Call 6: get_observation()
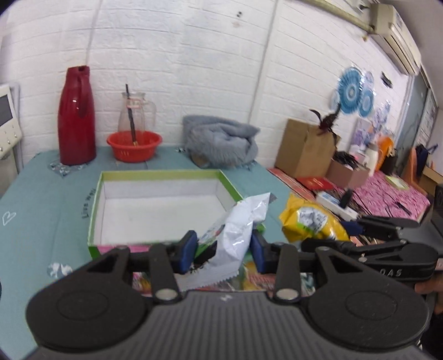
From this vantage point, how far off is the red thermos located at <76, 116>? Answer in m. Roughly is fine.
0.45 m.
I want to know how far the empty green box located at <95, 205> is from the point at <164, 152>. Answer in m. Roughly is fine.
0.43 m.
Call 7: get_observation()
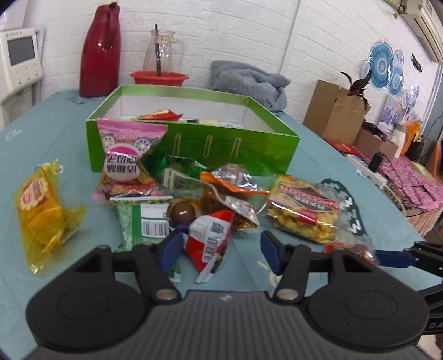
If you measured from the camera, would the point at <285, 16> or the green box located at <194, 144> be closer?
The green box located at <194, 144>.
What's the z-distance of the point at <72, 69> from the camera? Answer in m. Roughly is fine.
0.49 m.
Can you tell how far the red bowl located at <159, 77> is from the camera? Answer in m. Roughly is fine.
0.48 m.
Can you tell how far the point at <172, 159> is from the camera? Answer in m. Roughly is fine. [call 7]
0.21 m.
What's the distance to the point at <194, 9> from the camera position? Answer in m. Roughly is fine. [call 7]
0.51 m.
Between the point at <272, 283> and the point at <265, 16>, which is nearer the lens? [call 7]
The point at <272, 283>.
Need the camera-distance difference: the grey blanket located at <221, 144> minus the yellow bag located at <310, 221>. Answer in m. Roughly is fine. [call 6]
0.45 m.
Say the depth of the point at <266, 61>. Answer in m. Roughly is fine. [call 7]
0.70 m.
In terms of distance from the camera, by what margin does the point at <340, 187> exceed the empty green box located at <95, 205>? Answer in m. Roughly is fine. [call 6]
0.68 m.
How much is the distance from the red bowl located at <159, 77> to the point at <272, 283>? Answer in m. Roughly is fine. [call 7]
0.54 m.
